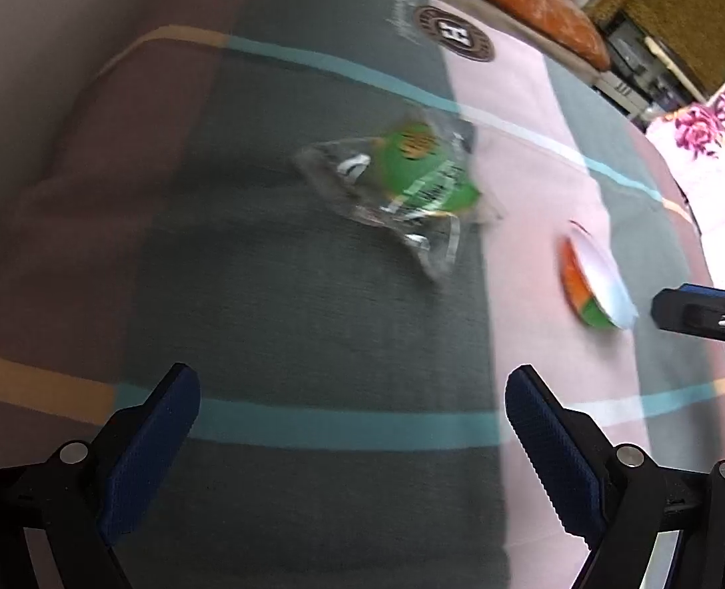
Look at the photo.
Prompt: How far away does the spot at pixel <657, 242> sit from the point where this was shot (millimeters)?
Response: That's 307 mm.

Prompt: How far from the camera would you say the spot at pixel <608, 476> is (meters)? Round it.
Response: 0.07 m.

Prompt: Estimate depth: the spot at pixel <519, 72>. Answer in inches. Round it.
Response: About 13 in from the camera.

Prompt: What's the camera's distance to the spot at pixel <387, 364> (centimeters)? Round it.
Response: The spot at pixel <387, 364> sits about 16 cm away.

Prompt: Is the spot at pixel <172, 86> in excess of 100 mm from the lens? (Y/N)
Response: Y.

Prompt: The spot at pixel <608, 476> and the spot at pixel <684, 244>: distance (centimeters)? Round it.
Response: Approximately 42 cm.

